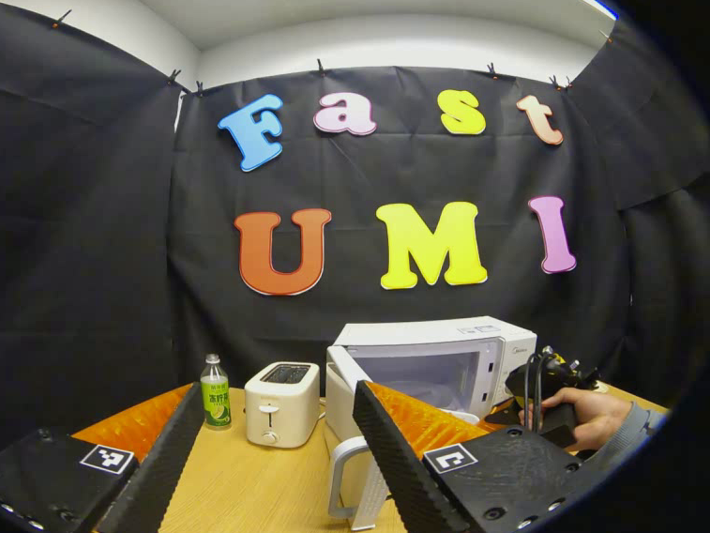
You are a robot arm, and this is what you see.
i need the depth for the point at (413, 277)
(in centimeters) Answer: I'd say 87.8 cm.
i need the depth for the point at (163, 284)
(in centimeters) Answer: I'd say 79.4 cm.
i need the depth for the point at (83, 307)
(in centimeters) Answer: I'd say 52.8 cm.
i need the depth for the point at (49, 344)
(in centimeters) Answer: I'd say 41.7 cm.
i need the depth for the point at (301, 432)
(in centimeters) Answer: I'd say 47.3 cm.
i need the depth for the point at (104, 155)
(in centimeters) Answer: I'd say 59.4 cm.
